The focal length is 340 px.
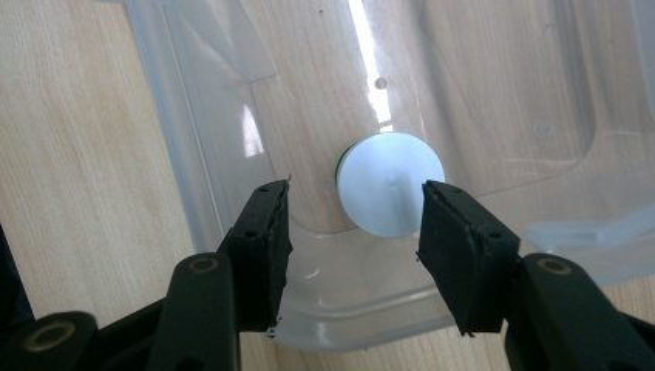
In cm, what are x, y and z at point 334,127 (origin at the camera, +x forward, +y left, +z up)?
(18.1, -0.4, 3.1)

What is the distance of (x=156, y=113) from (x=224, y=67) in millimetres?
45

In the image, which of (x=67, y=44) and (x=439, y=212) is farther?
(x=67, y=44)

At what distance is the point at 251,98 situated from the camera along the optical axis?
180 mm

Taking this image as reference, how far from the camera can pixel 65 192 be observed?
18.4 cm

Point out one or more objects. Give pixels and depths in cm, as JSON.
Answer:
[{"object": "cap", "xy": [386, 181], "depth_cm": 11.0}]

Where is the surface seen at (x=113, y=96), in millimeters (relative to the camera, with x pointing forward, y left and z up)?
(180, 115, 48)

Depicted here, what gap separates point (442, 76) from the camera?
18.0cm

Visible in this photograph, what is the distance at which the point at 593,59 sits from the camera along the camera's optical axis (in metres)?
0.181

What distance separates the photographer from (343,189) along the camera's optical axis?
109mm

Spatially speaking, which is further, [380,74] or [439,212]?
[380,74]

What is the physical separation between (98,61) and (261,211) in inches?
6.28

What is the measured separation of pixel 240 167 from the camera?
7.21 inches

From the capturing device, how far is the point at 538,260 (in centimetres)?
6.8

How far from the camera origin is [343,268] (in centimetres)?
18.7

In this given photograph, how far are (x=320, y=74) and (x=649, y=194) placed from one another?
0.637 feet

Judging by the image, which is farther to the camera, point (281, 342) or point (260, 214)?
point (281, 342)

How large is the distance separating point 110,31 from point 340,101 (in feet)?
0.421
